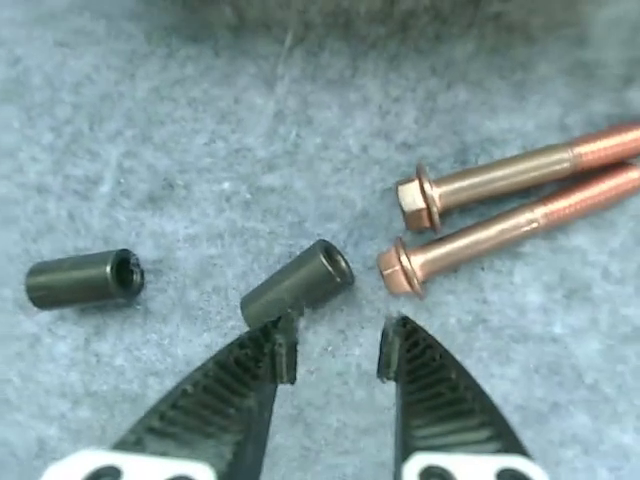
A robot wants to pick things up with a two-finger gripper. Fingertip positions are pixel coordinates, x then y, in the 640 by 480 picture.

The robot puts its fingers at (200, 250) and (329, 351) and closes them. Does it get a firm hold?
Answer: Yes

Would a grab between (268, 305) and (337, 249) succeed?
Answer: No

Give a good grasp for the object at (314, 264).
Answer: [[258, 238], [335, 335]]

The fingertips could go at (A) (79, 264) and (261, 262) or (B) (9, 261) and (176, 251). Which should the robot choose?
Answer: B

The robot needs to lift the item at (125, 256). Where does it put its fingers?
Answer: [[76, 219], [107, 327]]

